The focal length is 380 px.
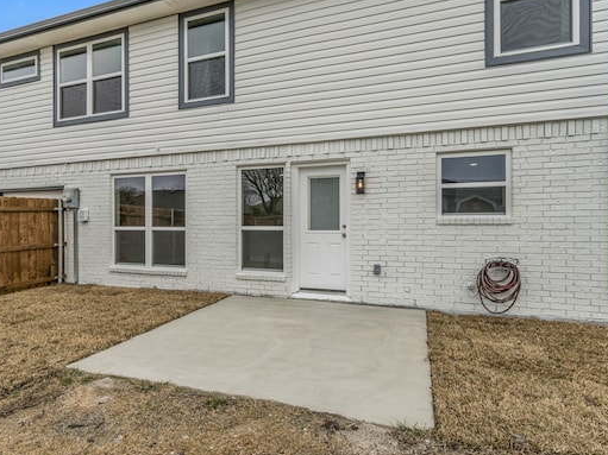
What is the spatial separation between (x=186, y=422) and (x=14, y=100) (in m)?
8.98

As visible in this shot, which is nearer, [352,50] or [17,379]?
[17,379]

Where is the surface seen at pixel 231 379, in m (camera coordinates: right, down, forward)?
(-0.61, 1.27, 3.19)

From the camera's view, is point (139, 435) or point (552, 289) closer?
point (139, 435)

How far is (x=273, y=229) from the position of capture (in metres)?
6.45

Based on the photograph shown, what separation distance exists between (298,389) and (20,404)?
2.03 meters

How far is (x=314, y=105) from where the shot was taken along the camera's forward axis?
6048mm

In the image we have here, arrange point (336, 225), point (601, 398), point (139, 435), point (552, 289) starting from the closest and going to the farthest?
1. point (139, 435)
2. point (601, 398)
3. point (552, 289)
4. point (336, 225)

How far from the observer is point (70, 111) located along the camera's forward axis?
7792 mm

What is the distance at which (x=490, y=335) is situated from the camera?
4346mm

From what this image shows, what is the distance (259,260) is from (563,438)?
4856 mm

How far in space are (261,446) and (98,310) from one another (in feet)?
13.6

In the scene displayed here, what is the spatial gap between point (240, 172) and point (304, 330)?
10.4ft

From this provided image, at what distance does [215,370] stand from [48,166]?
23.0 feet

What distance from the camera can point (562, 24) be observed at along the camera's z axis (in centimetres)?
496

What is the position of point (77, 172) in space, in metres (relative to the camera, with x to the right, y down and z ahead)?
(-4.64, -1.12, 7.71)

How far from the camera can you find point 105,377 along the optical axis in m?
3.21

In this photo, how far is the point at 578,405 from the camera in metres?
2.71

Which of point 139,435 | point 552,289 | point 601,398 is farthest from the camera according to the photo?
point 552,289

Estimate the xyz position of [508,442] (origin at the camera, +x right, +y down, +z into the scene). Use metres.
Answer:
(1.18, 1.25, 2.28)

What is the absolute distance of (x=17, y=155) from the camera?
819cm

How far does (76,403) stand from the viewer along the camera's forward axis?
2760mm

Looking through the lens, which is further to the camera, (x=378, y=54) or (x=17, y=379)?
(x=378, y=54)
